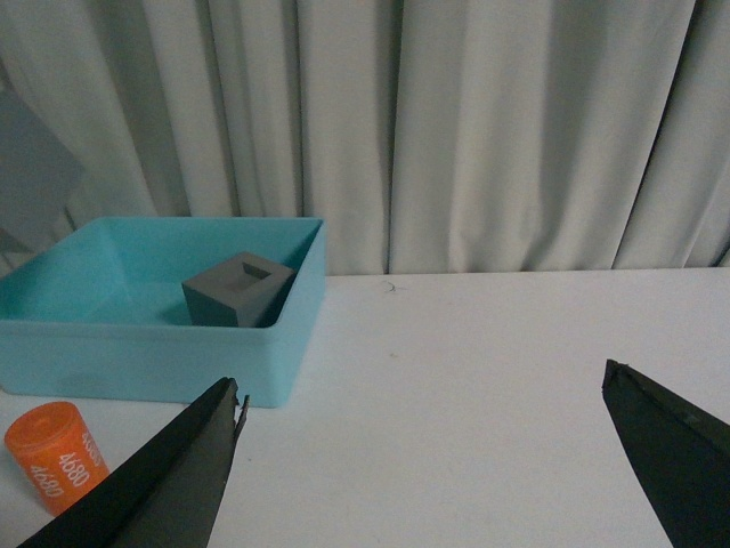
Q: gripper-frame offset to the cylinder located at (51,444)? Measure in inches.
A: Go 9.1 inches to the left, 7.5 inches down and 5.5 inches forward.
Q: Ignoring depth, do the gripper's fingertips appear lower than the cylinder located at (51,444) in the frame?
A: No.
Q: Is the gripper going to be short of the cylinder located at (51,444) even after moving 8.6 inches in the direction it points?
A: No.
